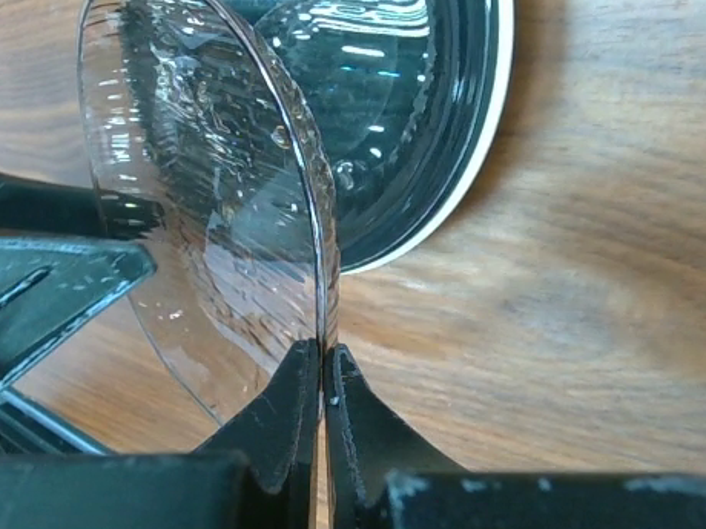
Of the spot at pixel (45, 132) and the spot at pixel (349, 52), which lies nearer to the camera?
the spot at pixel (349, 52)

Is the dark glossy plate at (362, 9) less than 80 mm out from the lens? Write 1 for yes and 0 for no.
0

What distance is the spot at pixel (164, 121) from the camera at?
185 mm

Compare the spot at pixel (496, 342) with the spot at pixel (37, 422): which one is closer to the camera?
the spot at pixel (496, 342)

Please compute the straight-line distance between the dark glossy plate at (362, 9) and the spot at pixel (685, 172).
99 mm

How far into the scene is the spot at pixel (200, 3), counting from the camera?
151 mm

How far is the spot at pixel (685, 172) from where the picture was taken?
152 mm

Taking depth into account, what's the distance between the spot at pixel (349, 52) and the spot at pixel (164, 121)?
60 mm

